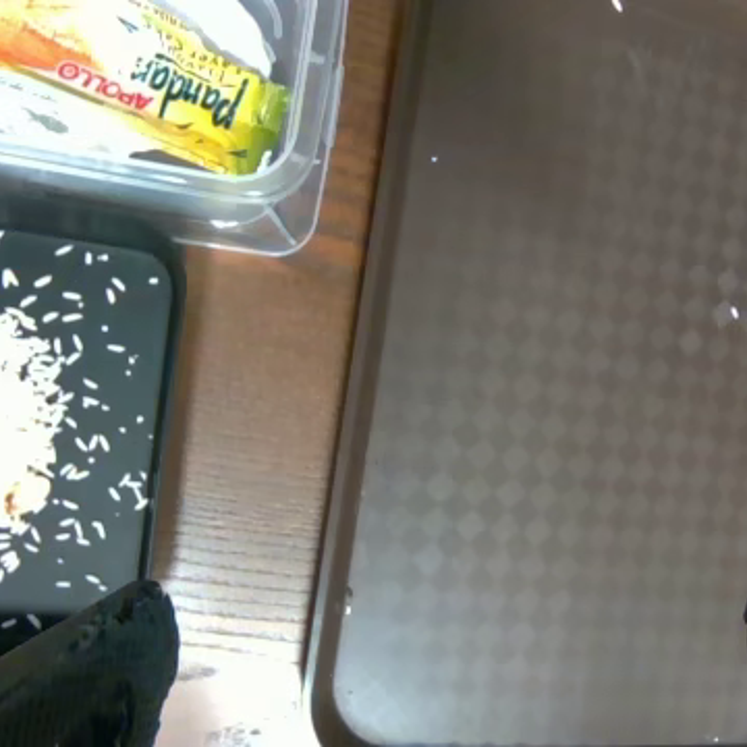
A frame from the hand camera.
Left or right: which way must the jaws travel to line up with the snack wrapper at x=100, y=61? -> Left.
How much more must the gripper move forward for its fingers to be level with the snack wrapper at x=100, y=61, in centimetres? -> ~20.9 cm.
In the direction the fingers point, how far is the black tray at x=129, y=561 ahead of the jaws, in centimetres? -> ~15.2 cm.
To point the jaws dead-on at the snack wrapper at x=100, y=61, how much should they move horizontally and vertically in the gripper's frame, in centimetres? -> Left 13.6 cm; up 6.8 cm.
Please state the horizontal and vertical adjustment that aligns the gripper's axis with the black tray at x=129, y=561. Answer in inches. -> Left 5.5 in; down 5.0 in.
